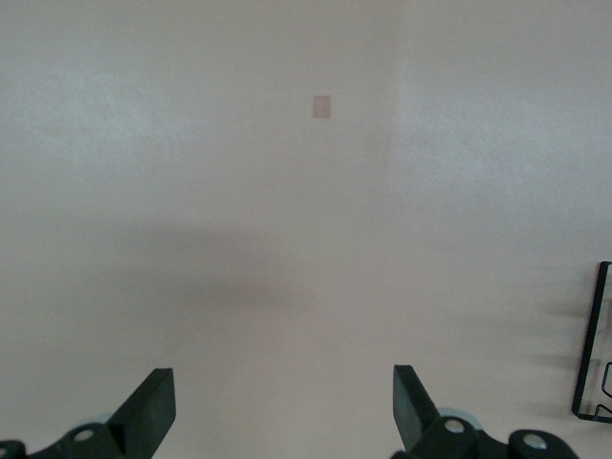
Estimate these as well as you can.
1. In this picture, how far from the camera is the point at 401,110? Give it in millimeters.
491 mm
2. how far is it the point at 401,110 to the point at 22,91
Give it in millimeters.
533 mm
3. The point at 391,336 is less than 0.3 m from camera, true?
no
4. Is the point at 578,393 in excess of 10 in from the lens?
yes
